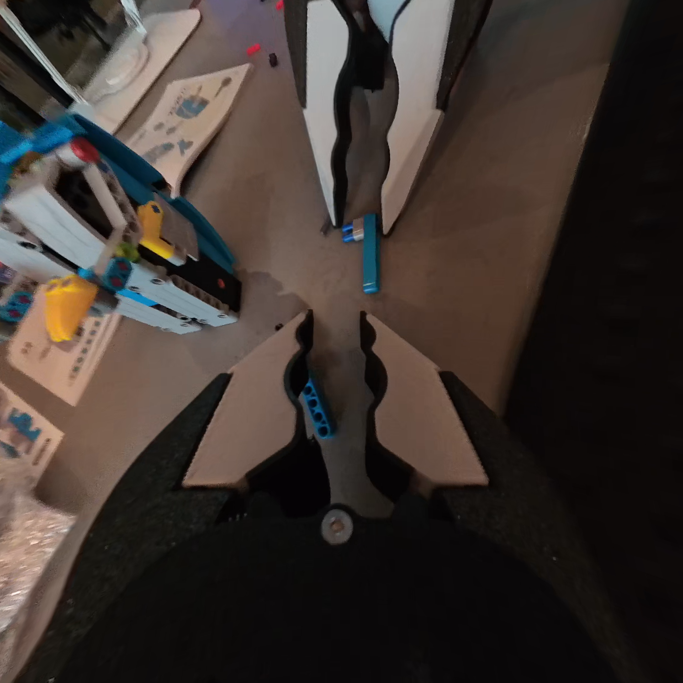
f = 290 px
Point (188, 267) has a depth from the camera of 0.166 m.
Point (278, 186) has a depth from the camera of 0.231 m.
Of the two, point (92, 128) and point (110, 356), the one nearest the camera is point (92, 128).
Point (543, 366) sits 0.120 m from the camera.
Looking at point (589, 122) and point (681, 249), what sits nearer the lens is point (681, 249).
